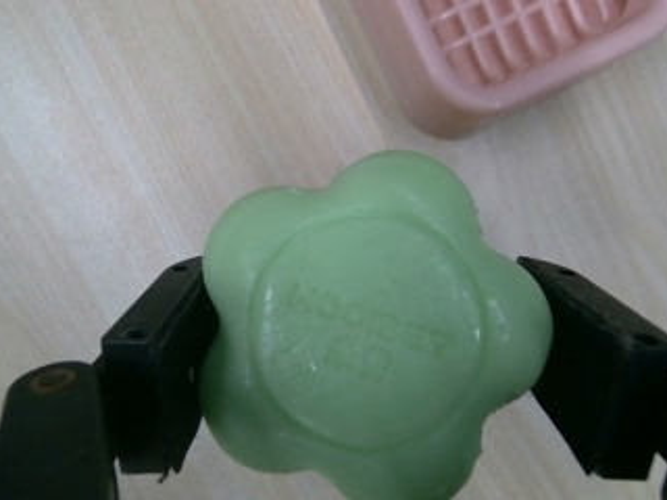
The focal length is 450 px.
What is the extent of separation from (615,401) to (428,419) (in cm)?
2.8

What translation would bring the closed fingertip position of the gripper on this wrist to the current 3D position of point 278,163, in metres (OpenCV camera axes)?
(-0.025, -0.039, 0.048)

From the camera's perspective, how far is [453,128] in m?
0.149

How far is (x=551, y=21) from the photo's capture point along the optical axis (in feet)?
0.481

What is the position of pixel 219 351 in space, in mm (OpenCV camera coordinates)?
(-20, 17, 77)

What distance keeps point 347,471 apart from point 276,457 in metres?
0.012

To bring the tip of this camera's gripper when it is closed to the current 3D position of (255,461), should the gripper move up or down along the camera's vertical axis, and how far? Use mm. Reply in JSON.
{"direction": "down", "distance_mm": 26}

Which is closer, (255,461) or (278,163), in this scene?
(255,461)

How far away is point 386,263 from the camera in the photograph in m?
0.071

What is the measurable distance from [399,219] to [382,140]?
0.097 meters

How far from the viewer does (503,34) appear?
0.146 meters

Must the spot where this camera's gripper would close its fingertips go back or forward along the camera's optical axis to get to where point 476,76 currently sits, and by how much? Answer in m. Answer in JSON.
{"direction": "forward", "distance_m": 0.033}

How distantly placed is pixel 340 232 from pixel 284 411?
0.098 feet

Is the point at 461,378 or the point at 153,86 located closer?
the point at 461,378

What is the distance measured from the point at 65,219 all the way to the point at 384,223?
0.437 feet

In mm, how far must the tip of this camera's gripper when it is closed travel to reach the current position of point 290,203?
41

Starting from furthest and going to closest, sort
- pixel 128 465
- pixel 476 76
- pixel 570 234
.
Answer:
pixel 570 234, pixel 476 76, pixel 128 465

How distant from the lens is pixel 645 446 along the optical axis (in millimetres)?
71

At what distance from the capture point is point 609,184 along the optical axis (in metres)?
0.170

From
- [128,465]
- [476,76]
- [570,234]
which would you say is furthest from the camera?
[570,234]

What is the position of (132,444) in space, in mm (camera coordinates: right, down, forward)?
(-31, 30, 68)

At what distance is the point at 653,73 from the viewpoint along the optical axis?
0.552 feet

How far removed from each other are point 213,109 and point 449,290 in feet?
0.394

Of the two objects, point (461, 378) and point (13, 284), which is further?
point (13, 284)

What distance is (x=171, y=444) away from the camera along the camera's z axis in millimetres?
70

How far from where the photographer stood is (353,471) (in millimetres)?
71

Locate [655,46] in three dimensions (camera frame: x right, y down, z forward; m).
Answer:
(0.117, -0.074, 0.168)
